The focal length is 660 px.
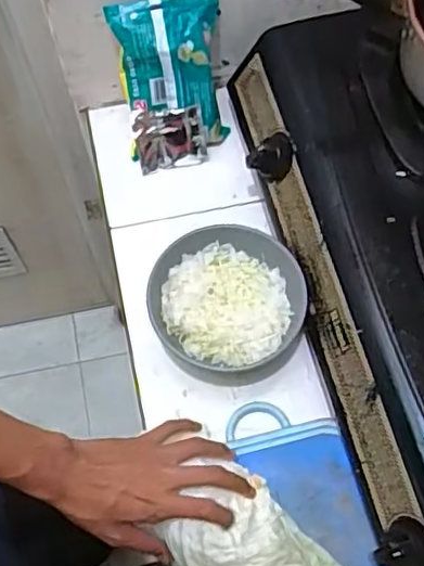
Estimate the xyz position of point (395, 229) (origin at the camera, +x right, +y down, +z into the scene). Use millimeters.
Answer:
(179, -52, 640)

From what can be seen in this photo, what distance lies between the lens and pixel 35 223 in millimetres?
1249

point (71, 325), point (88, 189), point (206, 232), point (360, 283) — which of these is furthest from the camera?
point (71, 325)

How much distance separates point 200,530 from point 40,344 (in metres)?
1.077

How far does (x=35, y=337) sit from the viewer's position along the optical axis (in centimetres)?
155.7

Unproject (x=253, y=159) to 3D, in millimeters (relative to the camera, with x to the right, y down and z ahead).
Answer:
(45, -132, 717)

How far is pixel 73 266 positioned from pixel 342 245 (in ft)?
2.849

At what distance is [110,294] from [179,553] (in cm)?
105.3

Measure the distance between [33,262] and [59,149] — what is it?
37.1 cm

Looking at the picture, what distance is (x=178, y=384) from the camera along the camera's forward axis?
715 mm

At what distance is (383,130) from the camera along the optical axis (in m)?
0.662

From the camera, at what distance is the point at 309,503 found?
62.9 cm

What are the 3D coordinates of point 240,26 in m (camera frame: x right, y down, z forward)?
(0.033, -0.292, 0.774)

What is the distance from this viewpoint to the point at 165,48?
732 millimetres

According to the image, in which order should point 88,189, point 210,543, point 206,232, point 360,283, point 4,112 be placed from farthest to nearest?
point 88,189, point 4,112, point 206,232, point 360,283, point 210,543

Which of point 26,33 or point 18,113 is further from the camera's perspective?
point 18,113

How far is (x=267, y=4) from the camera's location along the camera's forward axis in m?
0.750

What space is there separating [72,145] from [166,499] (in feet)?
2.191

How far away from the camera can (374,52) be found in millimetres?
701

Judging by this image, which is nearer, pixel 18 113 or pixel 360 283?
pixel 360 283

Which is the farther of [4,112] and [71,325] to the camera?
[71,325]

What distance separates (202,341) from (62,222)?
0.662m

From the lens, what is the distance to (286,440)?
25.98 inches
